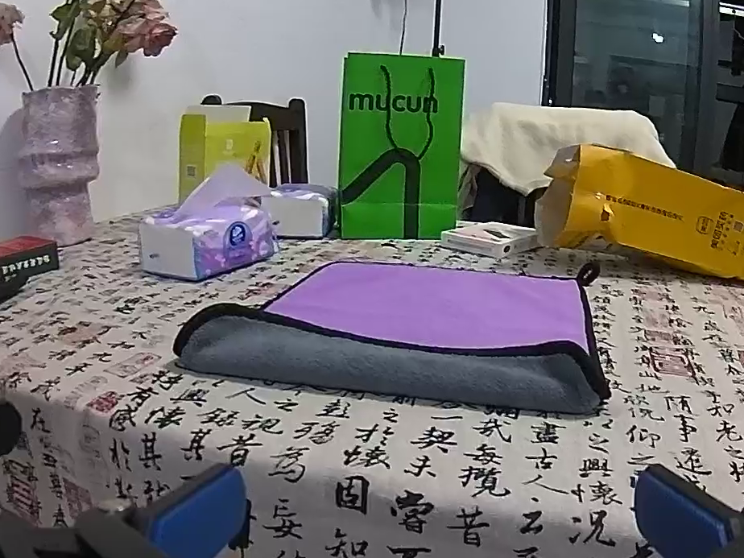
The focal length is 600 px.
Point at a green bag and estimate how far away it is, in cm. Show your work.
Pixel: (402, 105)
Endpoints: (340, 144), (458, 150)
Apparent span = sqrt((458 - 340)**2 + (150 - 144)**2) = 118 px
Physical span ~ 17.2 cm
Depth = focal length * physical span / apparent span = 600 * 17.2 / 118 = 87.5 cm
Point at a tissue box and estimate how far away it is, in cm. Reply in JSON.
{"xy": [228, 237], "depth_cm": 63.1}
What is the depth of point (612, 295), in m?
0.641
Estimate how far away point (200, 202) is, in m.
0.607
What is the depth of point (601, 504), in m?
0.273
